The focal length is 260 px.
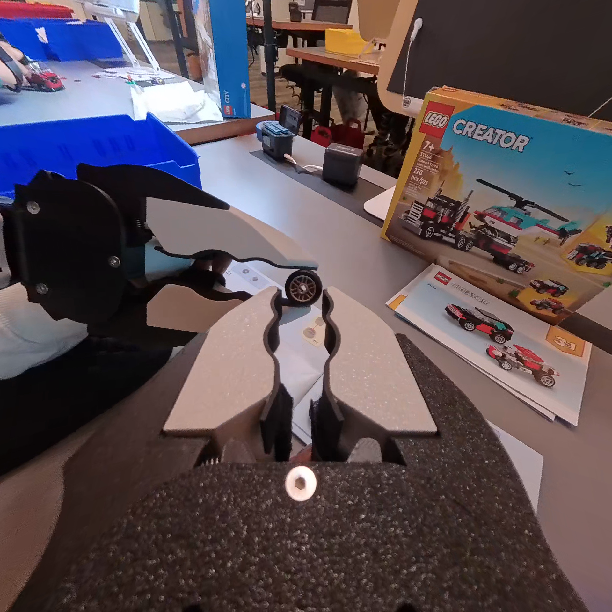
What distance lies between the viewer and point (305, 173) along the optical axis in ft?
1.864

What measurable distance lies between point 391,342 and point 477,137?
30.9 centimetres

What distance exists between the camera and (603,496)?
210 millimetres

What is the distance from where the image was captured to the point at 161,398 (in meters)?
0.070

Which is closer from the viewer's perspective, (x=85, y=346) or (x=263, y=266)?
(x=85, y=346)

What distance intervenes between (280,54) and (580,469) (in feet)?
18.035

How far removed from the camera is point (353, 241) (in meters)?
0.417

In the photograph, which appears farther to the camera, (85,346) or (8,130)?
(8,130)

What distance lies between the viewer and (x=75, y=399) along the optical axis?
214mm

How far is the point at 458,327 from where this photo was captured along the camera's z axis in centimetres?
31.4

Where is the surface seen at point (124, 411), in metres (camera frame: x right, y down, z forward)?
(-0.047, 0.027, 0.067)

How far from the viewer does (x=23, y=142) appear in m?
0.375

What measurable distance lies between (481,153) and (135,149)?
0.536 metres

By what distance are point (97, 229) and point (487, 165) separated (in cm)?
36.0

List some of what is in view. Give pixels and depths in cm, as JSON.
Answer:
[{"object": "blue bin", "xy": [99, 145], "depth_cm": 42.6}, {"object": "closed booklet", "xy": [497, 347], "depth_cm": 29.7}, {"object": "wheel", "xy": [303, 286], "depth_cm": 14.2}]

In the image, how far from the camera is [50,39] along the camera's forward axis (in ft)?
3.243

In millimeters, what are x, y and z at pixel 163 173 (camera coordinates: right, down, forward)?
(-69, -64, 124)

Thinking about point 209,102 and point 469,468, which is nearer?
point 469,468
